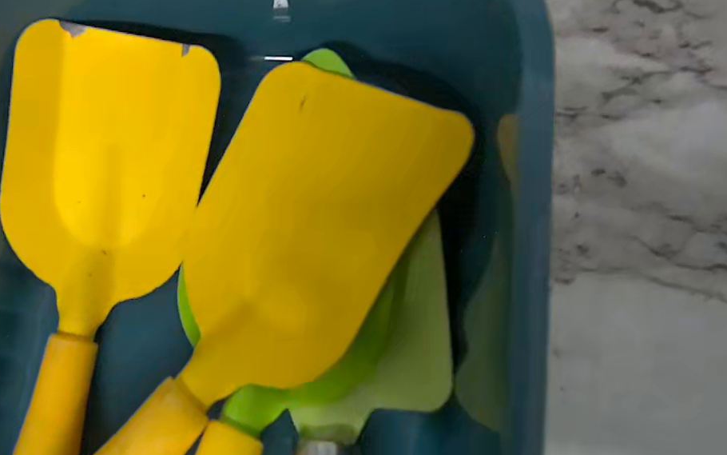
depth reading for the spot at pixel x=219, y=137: 185 millimetres
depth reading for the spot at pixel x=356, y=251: 153 millimetres
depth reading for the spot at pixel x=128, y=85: 160 millimetres
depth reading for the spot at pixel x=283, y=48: 185 millimetres
